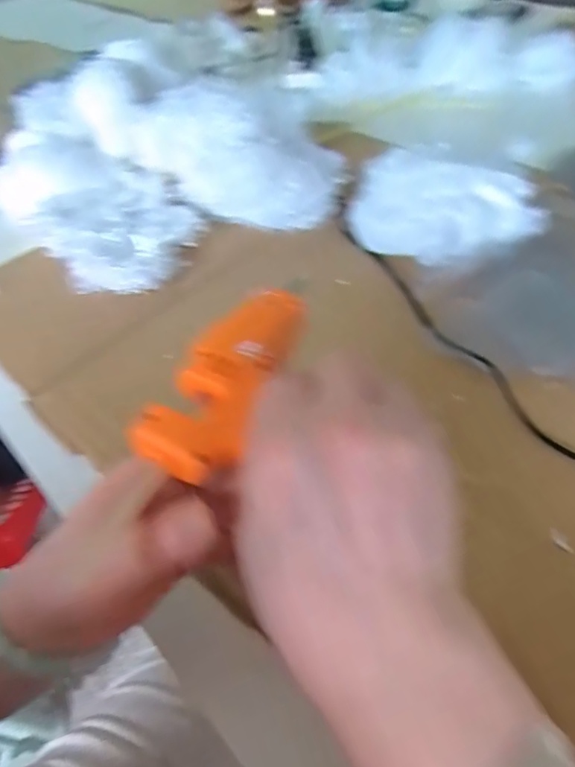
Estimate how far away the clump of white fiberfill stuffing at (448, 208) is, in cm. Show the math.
Edge pixels: (357, 186), (544, 230)
True size ≈ 17.3 cm
Apparent size = sqrt((544 - 357)^2 + (230 - 186)^2) = 192 px
Focal length ≈ 520 px
Depth = focal length * true size / apparent size = 520 * 17.3 / 192 = 46.9 cm
